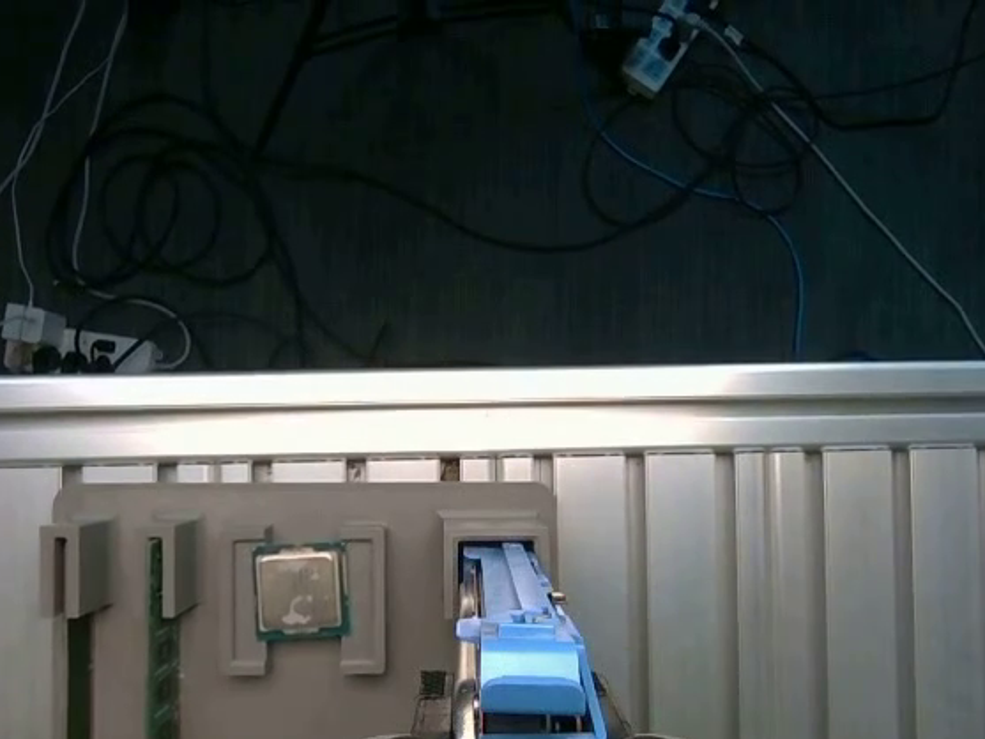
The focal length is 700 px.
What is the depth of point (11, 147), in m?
1.095
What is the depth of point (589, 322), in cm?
111.8
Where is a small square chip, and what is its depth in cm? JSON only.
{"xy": [297, 579], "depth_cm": 27.6}
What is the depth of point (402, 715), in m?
0.287
